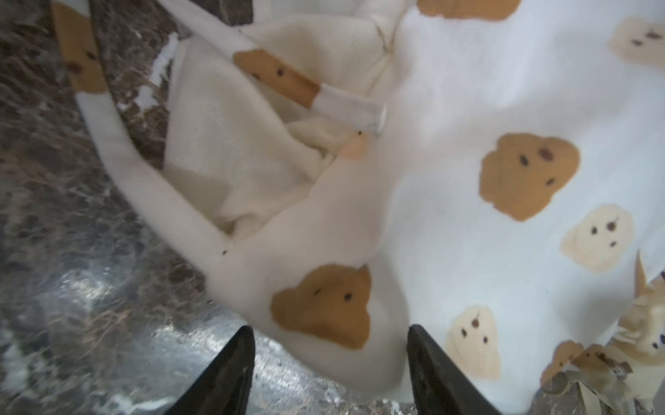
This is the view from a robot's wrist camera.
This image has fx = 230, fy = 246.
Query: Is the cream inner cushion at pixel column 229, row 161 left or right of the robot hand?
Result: Left.
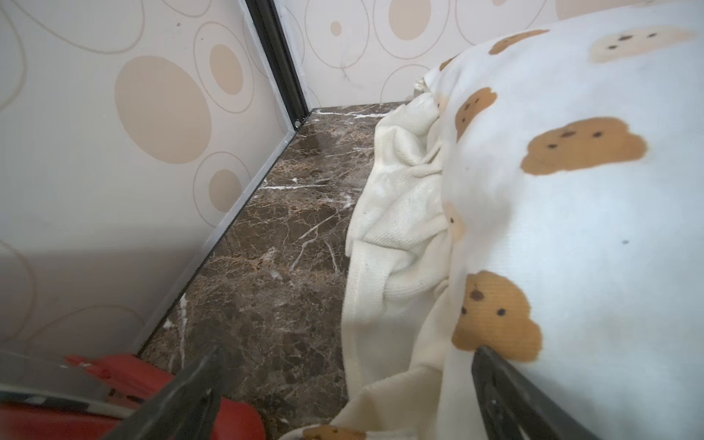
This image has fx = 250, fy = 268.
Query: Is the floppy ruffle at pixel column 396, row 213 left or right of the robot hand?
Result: Right.
